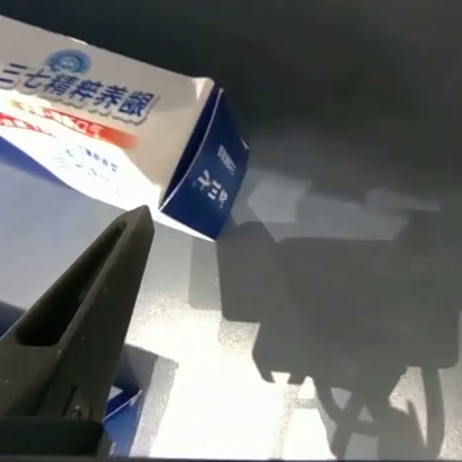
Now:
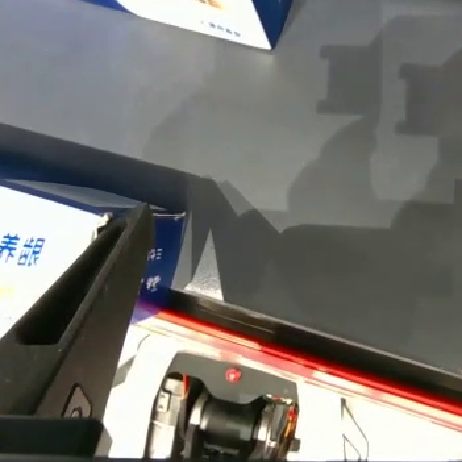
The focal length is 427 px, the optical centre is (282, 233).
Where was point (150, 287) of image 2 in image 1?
hidden
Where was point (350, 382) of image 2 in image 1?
out of view
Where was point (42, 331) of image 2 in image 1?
on the gripper
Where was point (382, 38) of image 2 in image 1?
[301, 189]
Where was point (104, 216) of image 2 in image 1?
hidden
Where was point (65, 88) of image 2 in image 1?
out of view
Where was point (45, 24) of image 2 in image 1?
out of view
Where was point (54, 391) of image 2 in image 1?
on the gripper
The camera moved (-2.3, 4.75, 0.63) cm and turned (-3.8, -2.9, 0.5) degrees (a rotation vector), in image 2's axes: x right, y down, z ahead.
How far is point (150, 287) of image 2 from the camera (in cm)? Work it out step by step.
Same point in image 1: hidden, so can't triangulate
Depth ≈ 15.8 cm
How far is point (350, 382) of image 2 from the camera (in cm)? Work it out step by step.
Same point in image 1: out of view, so can't triangulate
Depth ≈ 16.3 cm
